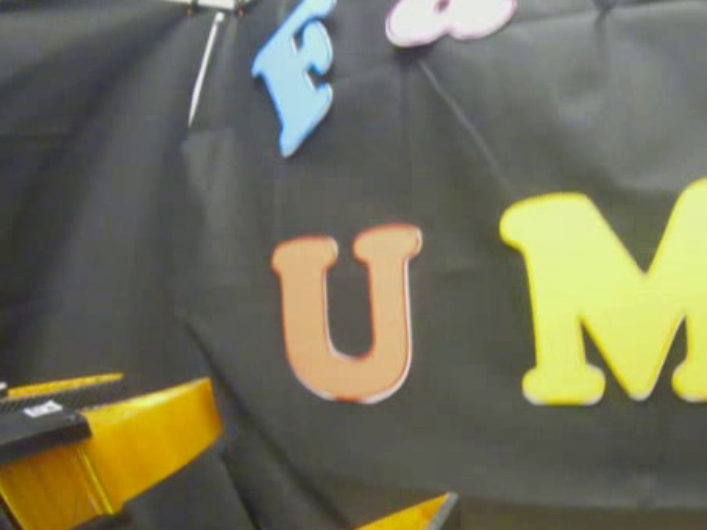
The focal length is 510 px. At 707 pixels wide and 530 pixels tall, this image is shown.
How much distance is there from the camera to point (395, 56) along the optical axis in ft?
2.622

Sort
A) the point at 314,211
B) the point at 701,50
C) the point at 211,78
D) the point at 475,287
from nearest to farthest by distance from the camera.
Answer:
the point at 701,50, the point at 475,287, the point at 314,211, the point at 211,78

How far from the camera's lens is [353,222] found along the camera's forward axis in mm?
836

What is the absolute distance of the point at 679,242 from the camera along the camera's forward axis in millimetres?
499

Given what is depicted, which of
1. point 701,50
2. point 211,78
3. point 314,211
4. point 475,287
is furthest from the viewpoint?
point 211,78

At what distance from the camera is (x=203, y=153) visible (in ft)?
3.855

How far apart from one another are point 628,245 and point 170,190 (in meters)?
1.064

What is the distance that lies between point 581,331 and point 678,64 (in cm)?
42.5

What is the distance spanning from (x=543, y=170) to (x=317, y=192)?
1.372 ft

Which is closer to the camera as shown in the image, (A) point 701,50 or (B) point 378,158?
(A) point 701,50

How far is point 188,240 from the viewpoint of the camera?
3.877ft

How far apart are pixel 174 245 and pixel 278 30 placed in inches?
23.39

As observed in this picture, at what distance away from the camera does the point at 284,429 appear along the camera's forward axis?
95.9 cm

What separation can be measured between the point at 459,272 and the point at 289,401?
0.464 metres

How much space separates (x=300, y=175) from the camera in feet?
3.042

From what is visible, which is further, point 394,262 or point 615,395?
point 394,262

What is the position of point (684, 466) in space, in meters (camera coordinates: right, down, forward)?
(0.403, 0.308, 0.496)

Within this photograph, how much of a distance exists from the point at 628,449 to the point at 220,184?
3.239ft

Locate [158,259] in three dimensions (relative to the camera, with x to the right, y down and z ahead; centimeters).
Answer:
(-49.4, -2.1, 117.1)

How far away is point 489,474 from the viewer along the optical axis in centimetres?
67.9

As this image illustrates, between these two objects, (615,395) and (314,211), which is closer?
(615,395)

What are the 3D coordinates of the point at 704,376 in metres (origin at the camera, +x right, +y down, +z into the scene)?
(0.411, 0.157, 0.479)

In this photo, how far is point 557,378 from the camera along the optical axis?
61.2 centimetres
